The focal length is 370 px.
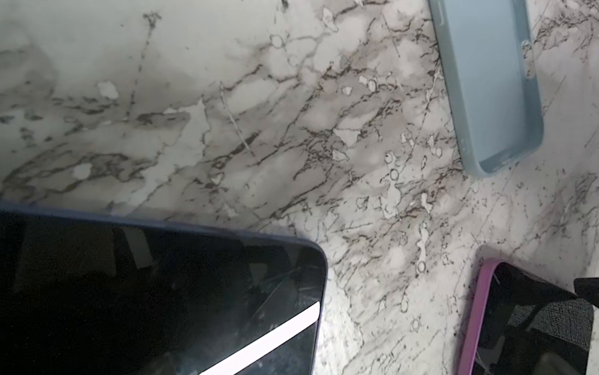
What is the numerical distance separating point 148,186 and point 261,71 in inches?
2.15

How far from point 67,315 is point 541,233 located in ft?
0.844

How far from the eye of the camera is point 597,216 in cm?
26.9

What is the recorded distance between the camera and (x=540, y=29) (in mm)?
226

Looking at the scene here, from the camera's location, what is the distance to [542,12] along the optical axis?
0.746 ft

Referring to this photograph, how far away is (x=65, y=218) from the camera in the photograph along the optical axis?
108 millimetres

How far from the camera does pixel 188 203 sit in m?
0.131

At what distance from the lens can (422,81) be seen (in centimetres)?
17.8

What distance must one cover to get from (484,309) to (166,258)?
0.164m

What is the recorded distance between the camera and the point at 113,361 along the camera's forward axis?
115mm

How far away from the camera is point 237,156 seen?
13.7 cm

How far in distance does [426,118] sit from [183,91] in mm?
116

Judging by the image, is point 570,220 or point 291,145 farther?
point 570,220

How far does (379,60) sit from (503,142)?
0.325ft

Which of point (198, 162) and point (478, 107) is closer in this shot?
point (198, 162)

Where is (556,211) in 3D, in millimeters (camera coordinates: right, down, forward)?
(183, 16, 239)

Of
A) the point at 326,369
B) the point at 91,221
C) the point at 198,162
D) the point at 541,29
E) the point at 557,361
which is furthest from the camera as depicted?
the point at 541,29

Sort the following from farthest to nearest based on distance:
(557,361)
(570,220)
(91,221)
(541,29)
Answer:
1. (570,220)
2. (541,29)
3. (91,221)
4. (557,361)

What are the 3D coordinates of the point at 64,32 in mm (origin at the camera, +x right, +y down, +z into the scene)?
(-66, -42, 114)

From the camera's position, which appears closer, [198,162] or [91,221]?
[91,221]

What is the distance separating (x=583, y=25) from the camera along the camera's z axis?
253 mm

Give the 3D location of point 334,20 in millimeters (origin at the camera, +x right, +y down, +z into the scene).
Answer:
(16, -67, 153)
